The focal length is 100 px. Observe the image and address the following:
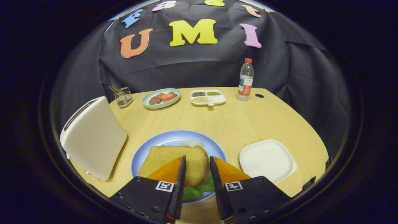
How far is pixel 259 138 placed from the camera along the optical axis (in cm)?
25.0

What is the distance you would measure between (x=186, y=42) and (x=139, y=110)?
2.077 feet

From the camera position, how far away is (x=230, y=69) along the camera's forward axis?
0.689 m

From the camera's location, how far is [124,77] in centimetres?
60.3

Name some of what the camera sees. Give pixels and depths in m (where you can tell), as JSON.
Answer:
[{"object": "leafy greens", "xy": [196, 191]}, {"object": "bread slice", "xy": [167, 155]}, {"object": "blue plate", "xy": [141, 156], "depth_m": 0.189}]

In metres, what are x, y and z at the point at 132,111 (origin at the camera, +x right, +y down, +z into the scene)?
(-0.337, -0.016, 0.408)

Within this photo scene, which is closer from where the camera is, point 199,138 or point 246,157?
point 246,157

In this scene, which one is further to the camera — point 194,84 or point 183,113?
point 194,84

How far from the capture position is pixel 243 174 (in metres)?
0.081

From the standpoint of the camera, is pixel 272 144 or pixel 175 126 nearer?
pixel 272 144

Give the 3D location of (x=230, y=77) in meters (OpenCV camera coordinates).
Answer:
(0.231, -0.340, 0.726)

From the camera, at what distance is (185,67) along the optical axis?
65.8 centimetres

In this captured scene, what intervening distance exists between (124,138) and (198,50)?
2.468ft

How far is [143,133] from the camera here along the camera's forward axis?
0.919ft

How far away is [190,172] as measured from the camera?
11.7 centimetres

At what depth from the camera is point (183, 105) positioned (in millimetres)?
449

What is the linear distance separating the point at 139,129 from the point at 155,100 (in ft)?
0.719

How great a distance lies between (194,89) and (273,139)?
0.531 metres
